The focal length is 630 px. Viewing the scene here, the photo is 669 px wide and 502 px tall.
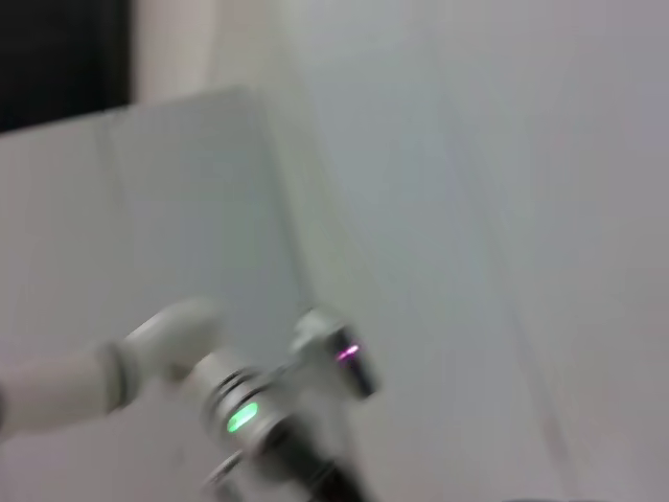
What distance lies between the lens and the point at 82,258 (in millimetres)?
854

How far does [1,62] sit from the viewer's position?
2120 mm

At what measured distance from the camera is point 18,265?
0.82m

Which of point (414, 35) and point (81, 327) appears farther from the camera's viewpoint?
point (81, 327)

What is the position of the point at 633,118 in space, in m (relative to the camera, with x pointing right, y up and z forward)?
(0.177, 0.081, 0.387)

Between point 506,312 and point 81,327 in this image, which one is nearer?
point 506,312

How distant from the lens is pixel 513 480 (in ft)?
1.84

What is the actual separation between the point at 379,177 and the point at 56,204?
460mm

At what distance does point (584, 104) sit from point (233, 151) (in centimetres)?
62.8

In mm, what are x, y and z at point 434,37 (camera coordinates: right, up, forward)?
(80, 186, 549)

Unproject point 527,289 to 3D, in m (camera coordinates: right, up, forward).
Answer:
(0.146, -0.029, 0.501)

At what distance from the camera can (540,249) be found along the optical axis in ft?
1.57

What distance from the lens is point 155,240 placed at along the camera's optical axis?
0.89 meters

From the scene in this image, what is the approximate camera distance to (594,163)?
420mm

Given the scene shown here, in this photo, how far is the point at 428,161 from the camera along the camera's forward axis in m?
0.59

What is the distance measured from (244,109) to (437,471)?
59.6 centimetres

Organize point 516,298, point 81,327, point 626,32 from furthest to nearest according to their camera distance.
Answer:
point 81,327
point 516,298
point 626,32

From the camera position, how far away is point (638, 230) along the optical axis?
398mm

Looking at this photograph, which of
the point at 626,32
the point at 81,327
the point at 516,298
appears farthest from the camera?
the point at 81,327

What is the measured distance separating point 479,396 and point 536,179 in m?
0.22

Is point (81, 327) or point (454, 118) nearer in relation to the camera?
point (454, 118)

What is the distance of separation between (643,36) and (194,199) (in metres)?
0.67

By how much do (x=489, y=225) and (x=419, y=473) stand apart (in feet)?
1.07
